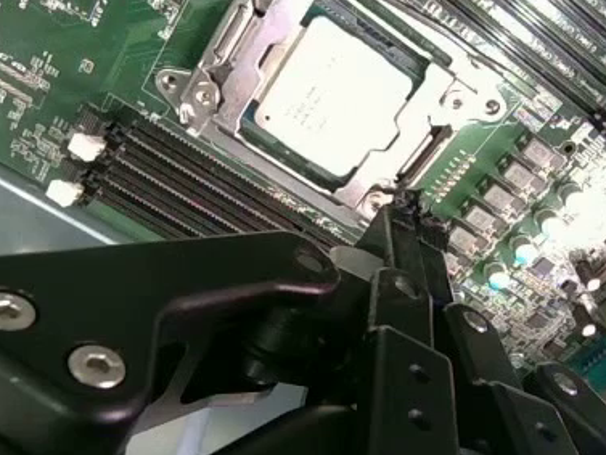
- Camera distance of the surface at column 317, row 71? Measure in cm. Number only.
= 20.8
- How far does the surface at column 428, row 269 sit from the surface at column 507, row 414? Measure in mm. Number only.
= 54
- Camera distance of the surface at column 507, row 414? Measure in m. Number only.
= 0.090
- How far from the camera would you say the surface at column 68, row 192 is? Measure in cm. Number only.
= 22.8
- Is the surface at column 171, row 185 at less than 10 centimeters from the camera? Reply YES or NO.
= NO
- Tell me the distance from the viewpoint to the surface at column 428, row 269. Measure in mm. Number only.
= 141
